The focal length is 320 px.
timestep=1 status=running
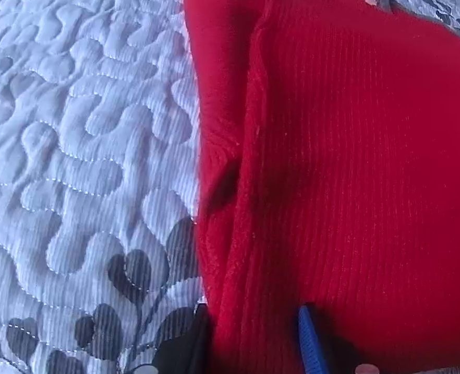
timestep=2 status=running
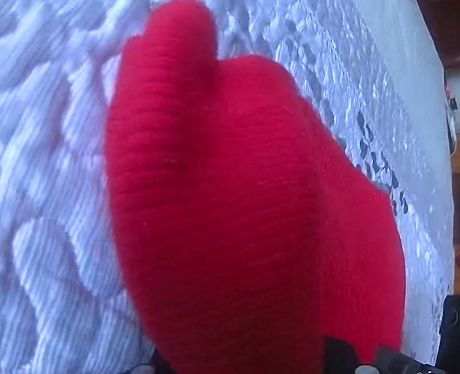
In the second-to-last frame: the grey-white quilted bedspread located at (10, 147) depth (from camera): 5 inches
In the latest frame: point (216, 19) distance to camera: 6 inches
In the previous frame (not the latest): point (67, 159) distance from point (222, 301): 4 inches
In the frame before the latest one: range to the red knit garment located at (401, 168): 5 inches
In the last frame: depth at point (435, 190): 23 inches
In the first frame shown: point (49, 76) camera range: 6 inches
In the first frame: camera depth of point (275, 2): 7 inches
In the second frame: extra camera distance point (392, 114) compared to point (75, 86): 13 inches
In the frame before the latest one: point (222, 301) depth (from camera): 4 inches
